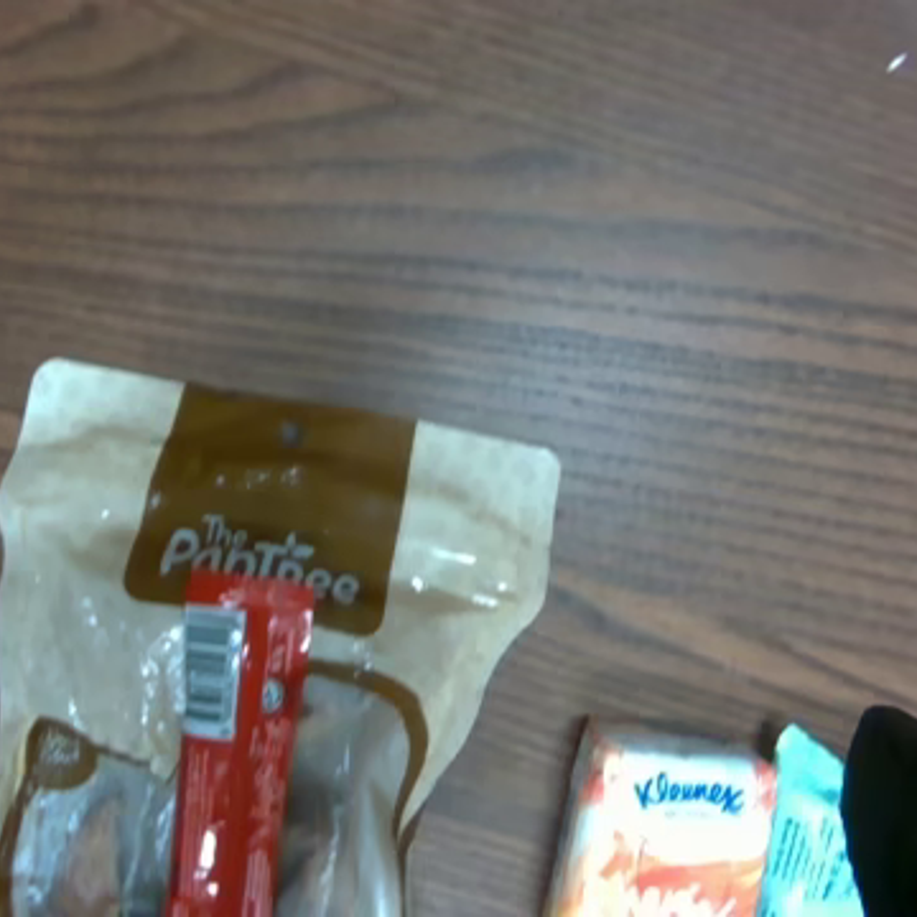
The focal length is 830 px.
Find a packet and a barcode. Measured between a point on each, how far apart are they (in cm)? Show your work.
Packet: at (668, 811), depth ≈ 22.3 cm
Barcode: at (217, 625), depth ≈ 21.2 cm
Offset in the image plane ≈ 13.1 cm
Depth offset = 22.3 - 21.2 = 1.1 cm
Total distance = sqrt(offset in the image plane^2 + depth offset^2) = sqrt(13.1^2 + 1.1^2) = 13.1 cm
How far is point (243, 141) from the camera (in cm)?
24.3
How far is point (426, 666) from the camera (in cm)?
22.3
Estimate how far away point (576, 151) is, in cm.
24.6
